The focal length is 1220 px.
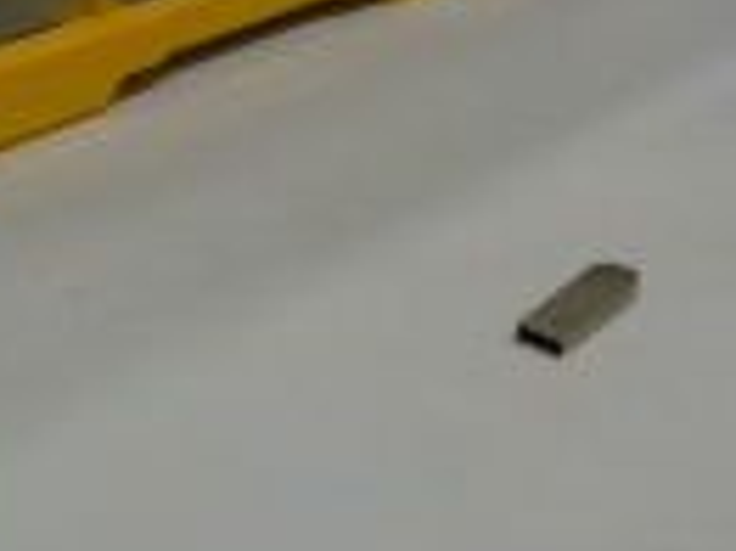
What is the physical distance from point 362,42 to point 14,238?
0.561 ft

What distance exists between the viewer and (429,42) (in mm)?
439

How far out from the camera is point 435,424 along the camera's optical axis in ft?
0.807

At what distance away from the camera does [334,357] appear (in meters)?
0.267

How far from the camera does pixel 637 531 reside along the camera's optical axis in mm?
219

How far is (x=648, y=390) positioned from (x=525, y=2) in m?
0.252

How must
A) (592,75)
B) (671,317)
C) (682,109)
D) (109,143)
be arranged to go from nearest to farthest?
(671,317)
(109,143)
(682,109)
(592,75)

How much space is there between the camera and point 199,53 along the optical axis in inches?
16.82

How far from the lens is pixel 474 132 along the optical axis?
372 millimetres

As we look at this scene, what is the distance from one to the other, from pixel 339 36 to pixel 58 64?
0.115 metres

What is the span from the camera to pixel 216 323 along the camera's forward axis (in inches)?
10.92

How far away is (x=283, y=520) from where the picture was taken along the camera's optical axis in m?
0.219

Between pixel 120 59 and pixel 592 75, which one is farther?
pixel 592 75

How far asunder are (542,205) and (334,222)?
56mm

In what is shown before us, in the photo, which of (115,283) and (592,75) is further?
(592,75)

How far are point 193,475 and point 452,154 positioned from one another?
6.23 inches

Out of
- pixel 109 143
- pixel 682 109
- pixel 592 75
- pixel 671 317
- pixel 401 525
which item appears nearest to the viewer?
pixel 401 525

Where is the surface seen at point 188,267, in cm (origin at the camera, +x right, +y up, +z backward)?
(-4.4, 0.2, -29.9)

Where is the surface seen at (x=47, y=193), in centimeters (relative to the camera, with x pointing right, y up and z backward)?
(-8.8, 2.2, -33.5)

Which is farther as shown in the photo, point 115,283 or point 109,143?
point 109,143

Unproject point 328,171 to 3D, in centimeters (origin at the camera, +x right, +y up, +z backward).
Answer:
(-1.2, 2.9, -34.9)

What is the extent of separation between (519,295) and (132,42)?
164mm

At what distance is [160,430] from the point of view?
242mm
